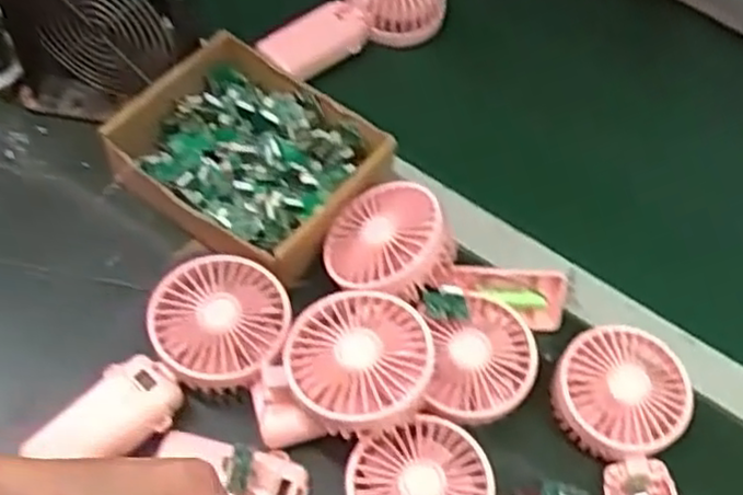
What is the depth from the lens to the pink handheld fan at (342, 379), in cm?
48.7
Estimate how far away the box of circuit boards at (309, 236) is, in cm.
57.7
